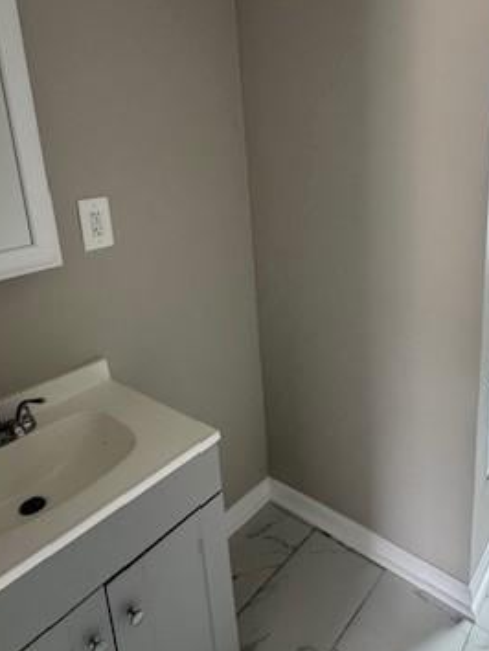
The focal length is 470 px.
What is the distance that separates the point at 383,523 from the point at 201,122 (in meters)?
1.50

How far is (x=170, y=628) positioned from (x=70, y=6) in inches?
59.2

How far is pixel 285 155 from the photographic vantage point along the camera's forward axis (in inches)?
59.9

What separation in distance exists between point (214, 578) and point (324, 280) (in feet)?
2.93

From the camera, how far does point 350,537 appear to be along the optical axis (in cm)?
187

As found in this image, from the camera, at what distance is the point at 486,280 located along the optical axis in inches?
47.1

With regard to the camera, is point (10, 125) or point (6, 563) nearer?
point (6, 563)

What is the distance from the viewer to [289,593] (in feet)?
5.68

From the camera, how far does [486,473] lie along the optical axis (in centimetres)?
148

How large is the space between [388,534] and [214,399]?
0.76m

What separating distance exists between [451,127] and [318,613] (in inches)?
60.5

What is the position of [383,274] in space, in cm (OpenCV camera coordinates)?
(42, -16, 140)

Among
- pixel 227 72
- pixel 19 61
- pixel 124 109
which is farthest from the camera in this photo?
pixel 227 72

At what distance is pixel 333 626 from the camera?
162 cm

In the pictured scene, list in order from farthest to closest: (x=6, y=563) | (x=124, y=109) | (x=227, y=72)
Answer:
(x=227, y=72) > (x=124, y=109) > (x=6, y=563)

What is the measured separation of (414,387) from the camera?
1.45 meters

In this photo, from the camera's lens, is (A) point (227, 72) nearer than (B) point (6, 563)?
No

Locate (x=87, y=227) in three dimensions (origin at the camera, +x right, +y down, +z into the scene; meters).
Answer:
(-0.42, -0.28, 1.29)

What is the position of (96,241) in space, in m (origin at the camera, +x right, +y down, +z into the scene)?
(-0.41, -0.24, 1.32)

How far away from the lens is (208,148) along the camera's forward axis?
152 centimetres

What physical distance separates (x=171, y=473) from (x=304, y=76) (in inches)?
45.9

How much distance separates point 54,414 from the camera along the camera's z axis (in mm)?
1306
